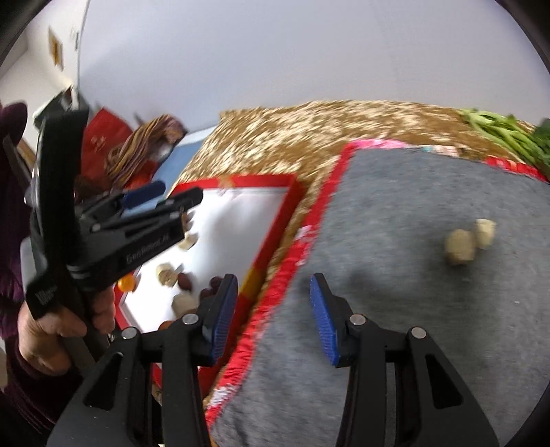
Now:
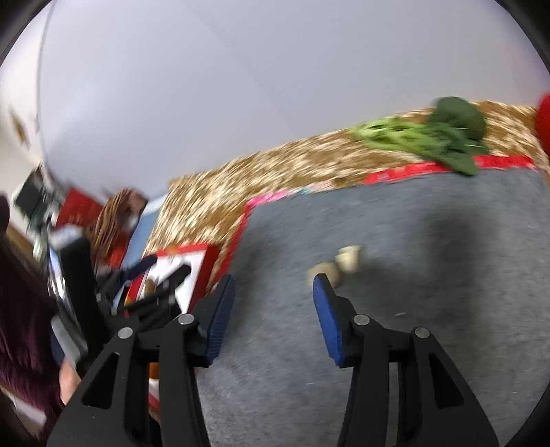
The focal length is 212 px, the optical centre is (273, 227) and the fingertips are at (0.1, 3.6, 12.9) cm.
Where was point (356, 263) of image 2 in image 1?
[493, 238]
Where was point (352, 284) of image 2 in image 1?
[481, 261]
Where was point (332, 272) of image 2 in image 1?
[469, 242]
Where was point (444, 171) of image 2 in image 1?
[545, 180]
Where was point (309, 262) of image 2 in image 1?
[437, 226]
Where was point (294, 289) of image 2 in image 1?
[421, 254]
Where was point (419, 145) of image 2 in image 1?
[525, 149]
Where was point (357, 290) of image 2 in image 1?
[484, 269]
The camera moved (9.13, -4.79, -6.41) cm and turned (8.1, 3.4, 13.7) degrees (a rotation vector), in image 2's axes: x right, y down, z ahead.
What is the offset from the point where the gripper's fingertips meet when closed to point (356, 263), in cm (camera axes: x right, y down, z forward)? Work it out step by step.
In image 1: (493, 238)
Lens distortion: too large to triangulate
Depth ~ 17.0 cm
Right of the camera ~ 7.1 cm
Down from the camera ~ 3.1 cm
Offset = (right, down, depth) - fingertips = (7.1, 3.1, 17.0) - (0.1, 3.6, 12.9) = (7.0, -0.5, 4.1) cm
Between the fingers? no
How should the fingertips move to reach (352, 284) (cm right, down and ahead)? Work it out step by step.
In image 1: (481, 261)
Lens distortion: too large to triangulate
Depth ~ 17.7 cm
Right of the camera ~ 7.1 cm
Down from the camera ~ 5.1 cm
Offset = (right, down, depth) - fingertips = (7.1, 5.1, 17.7) - (0.1, 3.6, 12.9) = (7.0, 1.5, 4.8) cm
Between the fingers? no
